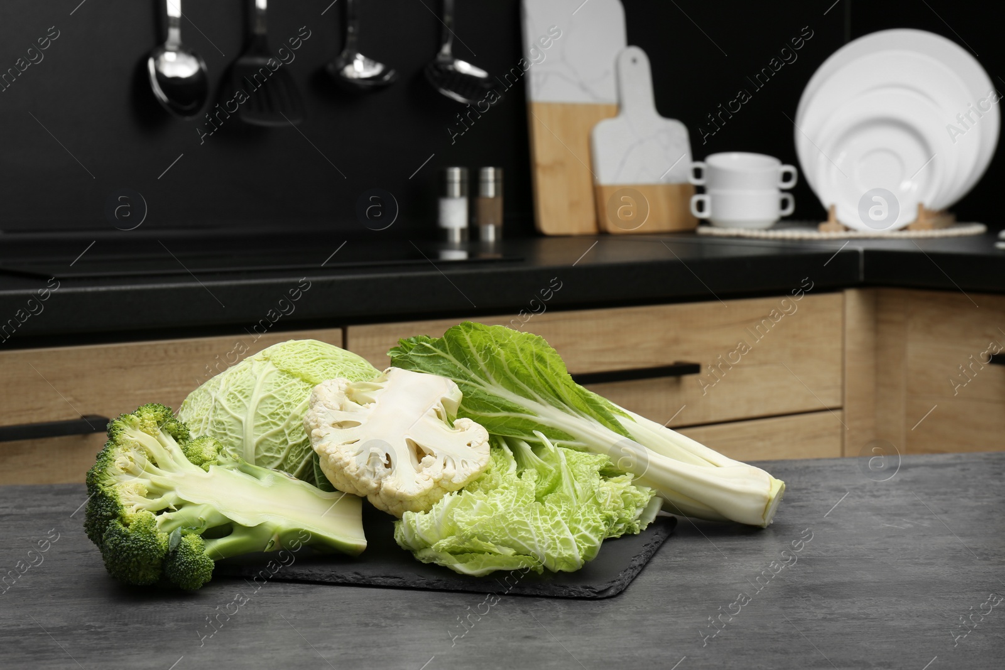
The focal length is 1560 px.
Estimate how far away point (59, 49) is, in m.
1.832
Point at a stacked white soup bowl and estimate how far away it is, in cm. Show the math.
Location: (742, 190)
Endpoints: (691, 182), (791, 194)
Size in pixels = sqrt((791 - 691)^2 + (194 - 182)^2) = 101 px
Real size: about 13.6 cm
Distance from the camera = focal length * real size / size in pixels = 1560 * 13.6 / 101 = 210.1 cm
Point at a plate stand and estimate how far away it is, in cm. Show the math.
Location: (917, 224)
Endpoints: (817, 226), (955, 219)
Size in pixels = sqrt((955 - 817)^2 + (226 - 219)^2) = 138 px
Real size: about 17.9 cm
Distance from the camera = focal length * real size / size in pixels = 1560 * 17.9 / 138 = 202.3 cm
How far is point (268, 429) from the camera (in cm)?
112.7
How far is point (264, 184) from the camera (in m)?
1.970
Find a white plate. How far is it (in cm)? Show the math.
Location: (943, 56)
Endpoints: (838, 50), (999, 122)
Size in pixels = sqrt((999 - 838)^2 + (122 - 50)^2) = 176 px
Real size: about 23.0 cm
Distance from the camera = focal length * real size / size in pixels = 1560 * 23.0 / 176 = 203.9 cm
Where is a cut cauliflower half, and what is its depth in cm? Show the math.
Location: (396, 438)
Endpoints: (304, 418), (488, 462)
Size in pixels = sqrt((488 - 304)^2 + (462 - 418)^2) = 189 px
Real size: about 13.2 cm
Distance from the camera = focal length * real size / size in pixels = 1560 * 13.2 / 189 = 109.0 cm
